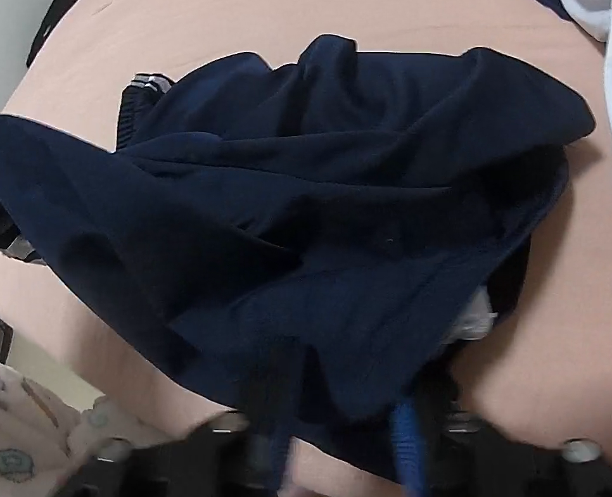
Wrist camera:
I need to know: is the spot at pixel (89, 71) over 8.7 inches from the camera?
yes
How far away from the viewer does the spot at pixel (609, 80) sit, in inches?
~3.6 inches
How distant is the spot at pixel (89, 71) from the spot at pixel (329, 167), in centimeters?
~52.5 centimeters
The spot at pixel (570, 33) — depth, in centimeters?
~14.0 centimeters
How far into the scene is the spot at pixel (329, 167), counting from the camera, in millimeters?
~117 millimeters
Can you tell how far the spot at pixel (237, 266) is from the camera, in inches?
~4.8 inches
